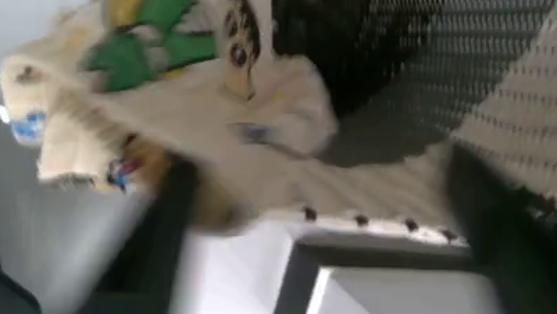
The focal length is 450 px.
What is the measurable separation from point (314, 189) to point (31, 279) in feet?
1.733

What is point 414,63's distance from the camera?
0.588 m

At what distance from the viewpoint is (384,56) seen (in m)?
0.639

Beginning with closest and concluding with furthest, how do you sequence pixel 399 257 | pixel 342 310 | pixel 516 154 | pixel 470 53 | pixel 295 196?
pixel 295 196
pixel 516 154
pixel 470 53
pixel 342 310
pixel 399 257

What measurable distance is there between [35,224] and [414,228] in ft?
1.760

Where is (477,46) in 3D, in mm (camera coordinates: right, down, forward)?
(233, -130, 521)

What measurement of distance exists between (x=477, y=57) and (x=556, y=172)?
0.726ft

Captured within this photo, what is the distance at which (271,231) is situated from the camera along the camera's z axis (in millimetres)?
767

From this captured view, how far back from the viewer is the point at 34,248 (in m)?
0.618

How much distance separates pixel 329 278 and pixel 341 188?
438 mm

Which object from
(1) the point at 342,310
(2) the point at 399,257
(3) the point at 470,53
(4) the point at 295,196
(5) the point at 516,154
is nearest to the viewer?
(4) the point at 295,196

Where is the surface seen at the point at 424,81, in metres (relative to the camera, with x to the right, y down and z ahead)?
(0.179, -0.093, 0.548)

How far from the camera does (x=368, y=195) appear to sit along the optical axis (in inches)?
12.06

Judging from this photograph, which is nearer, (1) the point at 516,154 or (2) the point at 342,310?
(1) the point at 516,154

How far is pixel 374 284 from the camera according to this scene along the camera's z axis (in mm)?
714

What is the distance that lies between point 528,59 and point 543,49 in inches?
0.65

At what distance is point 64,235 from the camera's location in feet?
2.068

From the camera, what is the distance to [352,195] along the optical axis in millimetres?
296

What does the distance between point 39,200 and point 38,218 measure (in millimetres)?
26

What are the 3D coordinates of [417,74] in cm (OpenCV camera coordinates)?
(17.7, -10.6, 56.9)

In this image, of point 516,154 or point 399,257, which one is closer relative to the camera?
point 516,154

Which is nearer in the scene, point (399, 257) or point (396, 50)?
point (396, 50)

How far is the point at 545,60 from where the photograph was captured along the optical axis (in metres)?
0.437
